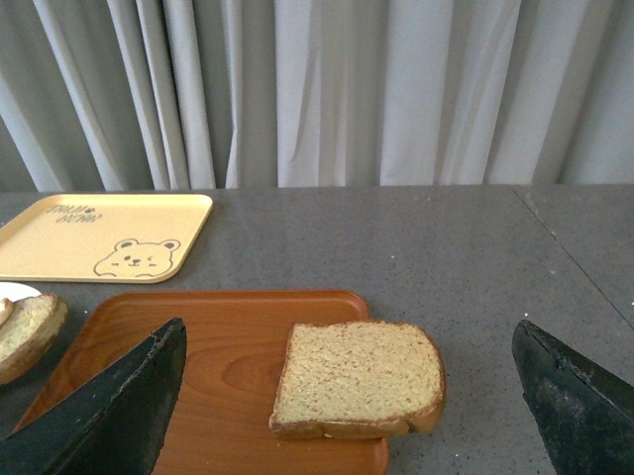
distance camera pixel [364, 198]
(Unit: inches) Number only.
26.9
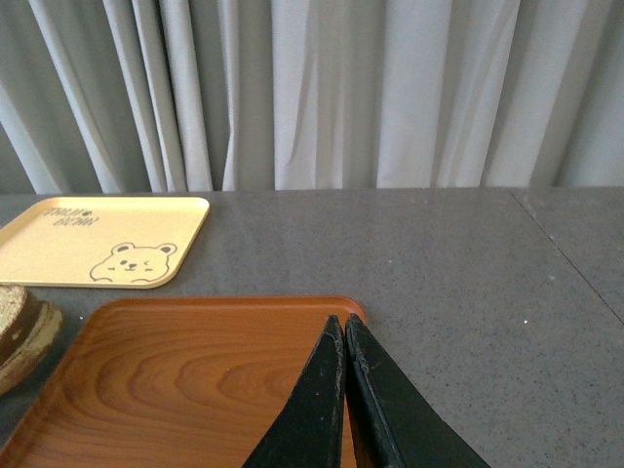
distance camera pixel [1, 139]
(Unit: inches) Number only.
26.9
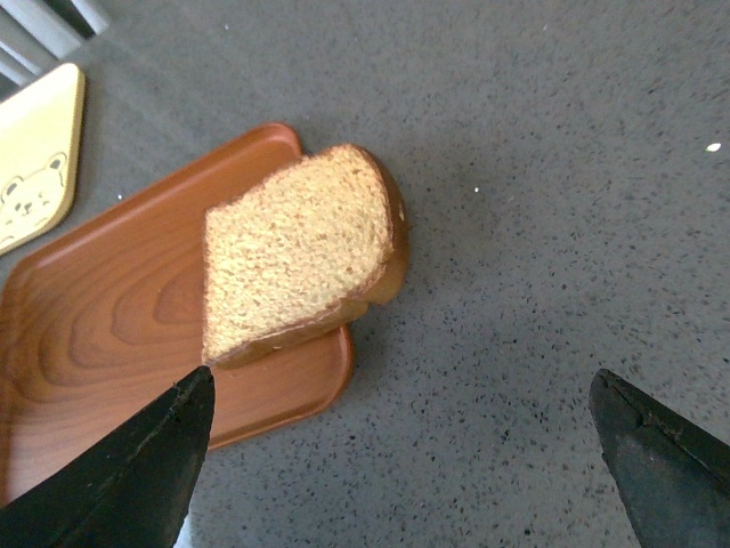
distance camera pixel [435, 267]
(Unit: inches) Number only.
10.5
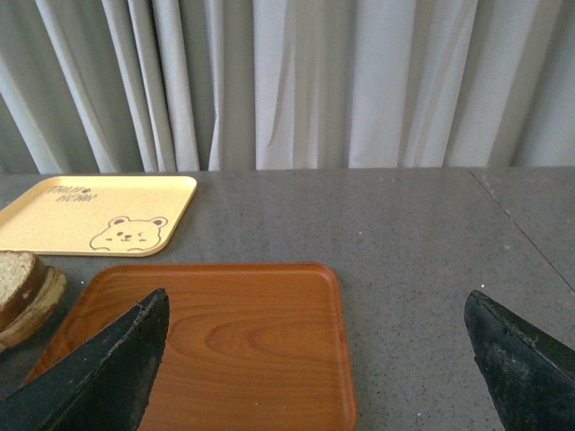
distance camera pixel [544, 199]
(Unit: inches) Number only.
23.8
